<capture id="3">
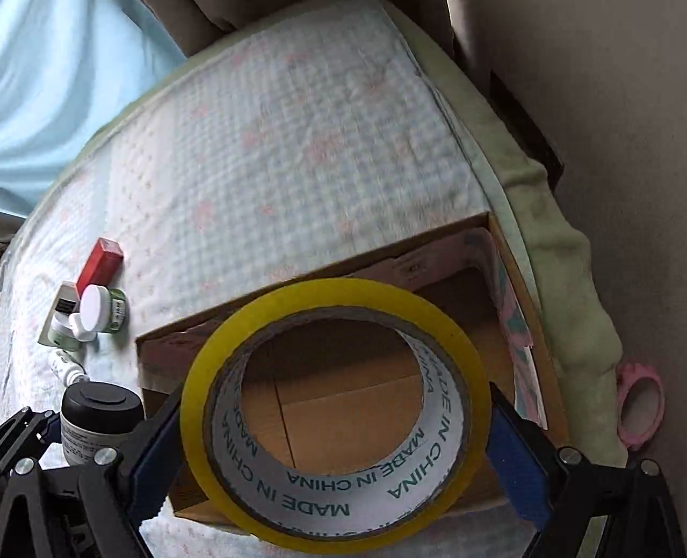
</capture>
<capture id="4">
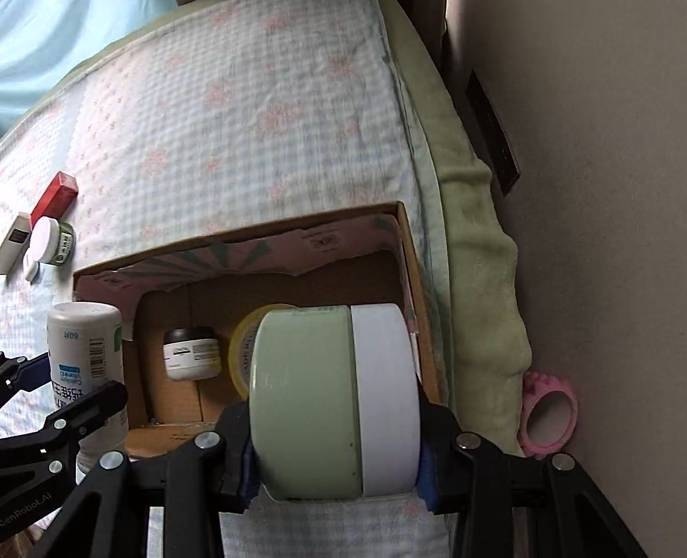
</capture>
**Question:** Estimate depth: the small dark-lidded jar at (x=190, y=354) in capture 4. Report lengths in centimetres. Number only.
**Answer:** 26.1

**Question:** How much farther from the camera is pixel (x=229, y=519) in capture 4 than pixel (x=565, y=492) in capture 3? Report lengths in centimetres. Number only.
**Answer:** 21.8

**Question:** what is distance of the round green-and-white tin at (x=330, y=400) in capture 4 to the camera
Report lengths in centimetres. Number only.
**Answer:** 6.7

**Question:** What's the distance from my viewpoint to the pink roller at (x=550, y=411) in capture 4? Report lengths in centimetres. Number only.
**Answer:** 34.6

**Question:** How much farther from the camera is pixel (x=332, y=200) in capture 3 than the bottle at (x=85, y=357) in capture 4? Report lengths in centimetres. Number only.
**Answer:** 22.0

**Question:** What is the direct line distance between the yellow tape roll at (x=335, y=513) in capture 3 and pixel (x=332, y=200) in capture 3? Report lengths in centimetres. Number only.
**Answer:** 28.8

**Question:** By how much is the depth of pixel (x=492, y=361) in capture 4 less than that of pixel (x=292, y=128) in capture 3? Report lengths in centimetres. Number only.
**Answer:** 8.8

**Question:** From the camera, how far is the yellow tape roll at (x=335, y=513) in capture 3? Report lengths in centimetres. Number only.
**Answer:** 9.8

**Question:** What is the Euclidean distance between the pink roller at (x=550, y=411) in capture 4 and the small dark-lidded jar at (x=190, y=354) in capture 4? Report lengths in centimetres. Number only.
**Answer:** 42.9

